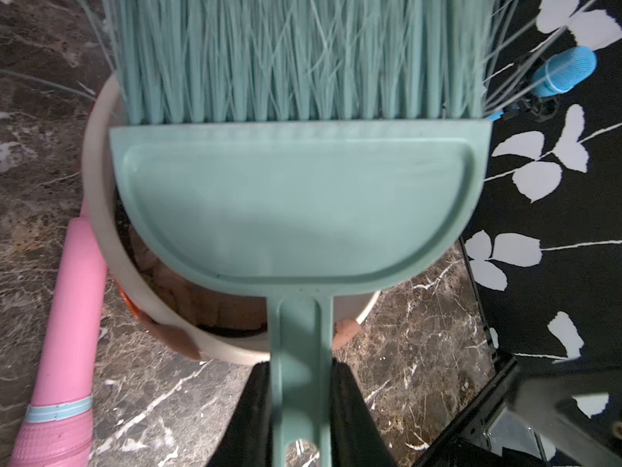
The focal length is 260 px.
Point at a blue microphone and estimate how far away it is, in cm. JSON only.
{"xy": [570, 65], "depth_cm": 34.1}
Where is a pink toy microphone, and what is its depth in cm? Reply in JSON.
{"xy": [55, 436], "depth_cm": 18.1}
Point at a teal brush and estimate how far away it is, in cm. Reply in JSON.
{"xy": [317, 208], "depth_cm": 8.4}
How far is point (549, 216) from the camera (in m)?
0.547
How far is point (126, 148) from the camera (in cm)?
8.2
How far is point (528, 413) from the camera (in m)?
0.097
